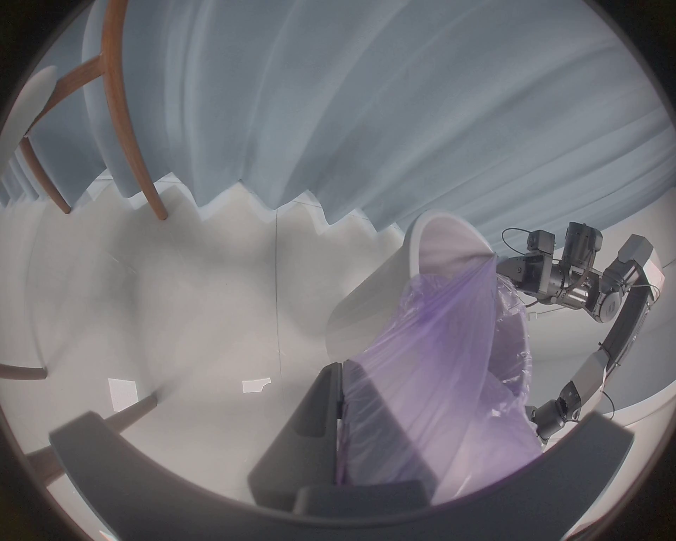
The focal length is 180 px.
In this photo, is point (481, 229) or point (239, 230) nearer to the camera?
point (239, 230)

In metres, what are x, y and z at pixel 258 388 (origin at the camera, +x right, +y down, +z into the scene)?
(-0.186, 0.277, 0.363)

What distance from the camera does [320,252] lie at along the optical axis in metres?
0.56

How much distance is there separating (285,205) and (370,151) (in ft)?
0.99

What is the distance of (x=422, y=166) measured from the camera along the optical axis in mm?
433

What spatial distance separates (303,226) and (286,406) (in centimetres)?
50.3

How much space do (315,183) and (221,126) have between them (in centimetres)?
32.7

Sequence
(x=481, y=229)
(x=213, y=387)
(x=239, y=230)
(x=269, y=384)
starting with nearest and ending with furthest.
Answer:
(x=213, y=387) → (x=269, y=384) → (x=239, y=230) → (x=481, y=229)

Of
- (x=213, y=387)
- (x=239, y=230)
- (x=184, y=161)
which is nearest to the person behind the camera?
(x=184, y=161)

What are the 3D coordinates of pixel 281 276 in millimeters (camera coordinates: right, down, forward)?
(-150, 15, 470)

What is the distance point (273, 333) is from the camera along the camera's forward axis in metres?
0.42

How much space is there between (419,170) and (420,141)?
17.2 centimetres

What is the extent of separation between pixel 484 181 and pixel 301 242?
1.995ft

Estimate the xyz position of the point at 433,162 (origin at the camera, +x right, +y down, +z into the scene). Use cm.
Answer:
(25.7, -29.2, 41.1)

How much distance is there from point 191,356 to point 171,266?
0.21 metres

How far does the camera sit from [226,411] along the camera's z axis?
30.9 centimetres

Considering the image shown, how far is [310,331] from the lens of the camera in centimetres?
46.8

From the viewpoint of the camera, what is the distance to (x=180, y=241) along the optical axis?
0.36 metres

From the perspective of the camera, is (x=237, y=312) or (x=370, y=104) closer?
(x=370, y=104)

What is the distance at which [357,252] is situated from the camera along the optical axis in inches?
25.05

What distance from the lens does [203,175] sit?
0.968 feet

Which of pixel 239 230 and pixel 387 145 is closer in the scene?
pixel 387 145

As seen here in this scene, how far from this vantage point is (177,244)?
13.82 inches
